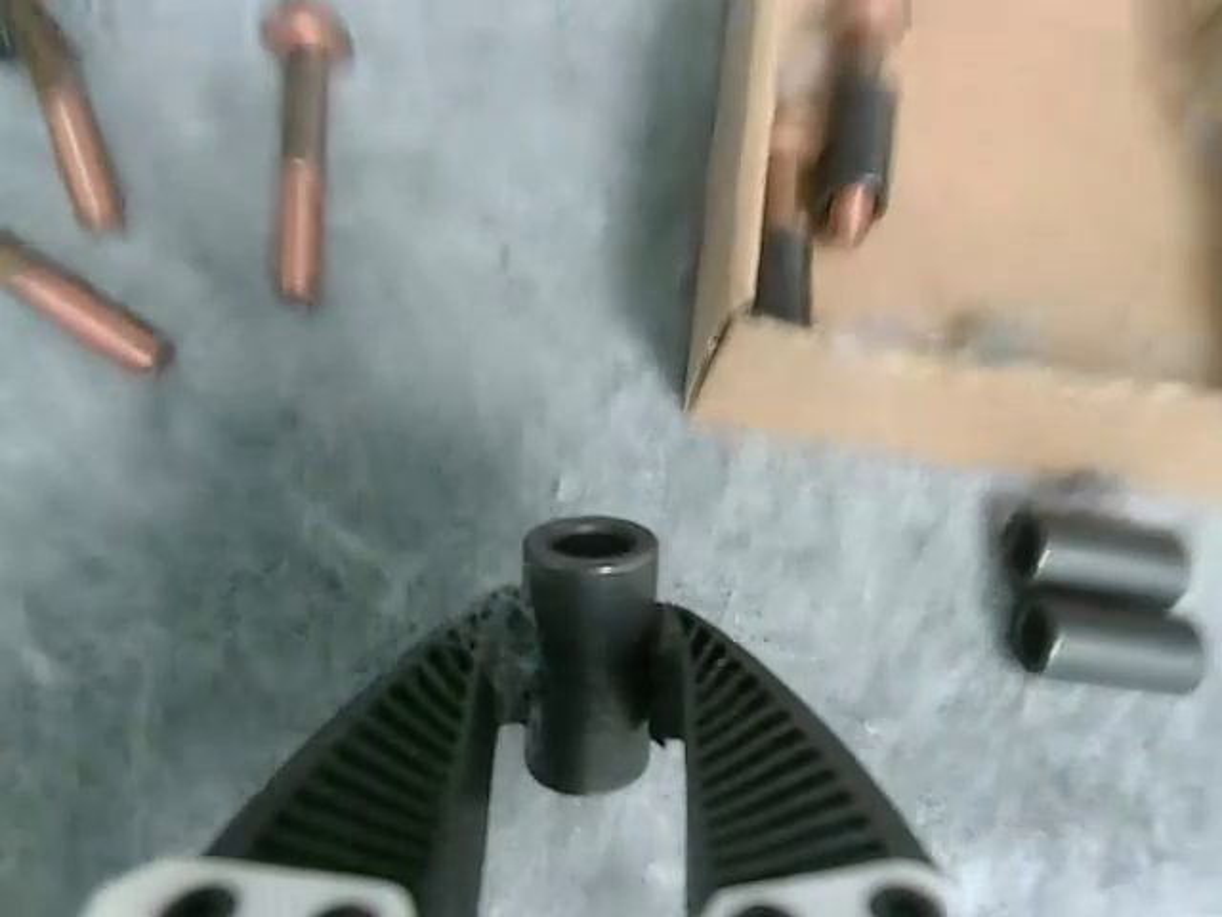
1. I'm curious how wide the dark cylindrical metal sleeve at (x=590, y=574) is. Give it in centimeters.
1.5 cm
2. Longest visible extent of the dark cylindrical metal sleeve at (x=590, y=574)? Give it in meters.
0.038 m
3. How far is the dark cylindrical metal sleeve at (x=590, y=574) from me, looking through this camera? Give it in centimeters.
10.9 cm
